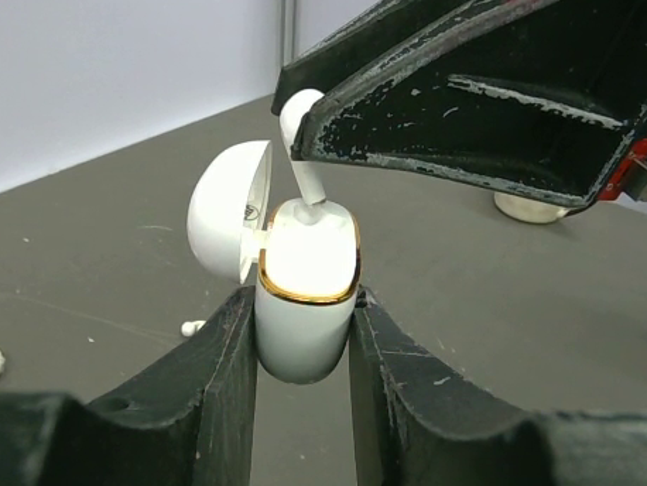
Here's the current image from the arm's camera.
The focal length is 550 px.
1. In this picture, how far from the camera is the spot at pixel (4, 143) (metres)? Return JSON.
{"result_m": 0.670}
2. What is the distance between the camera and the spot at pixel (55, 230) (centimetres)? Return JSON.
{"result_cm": 59.9}
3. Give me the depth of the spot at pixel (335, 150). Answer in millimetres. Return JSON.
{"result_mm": 130}
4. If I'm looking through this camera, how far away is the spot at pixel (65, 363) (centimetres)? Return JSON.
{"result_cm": 44.2}
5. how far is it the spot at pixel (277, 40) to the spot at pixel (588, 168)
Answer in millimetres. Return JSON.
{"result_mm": 944}
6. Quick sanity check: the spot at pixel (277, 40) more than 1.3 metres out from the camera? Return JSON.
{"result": false}
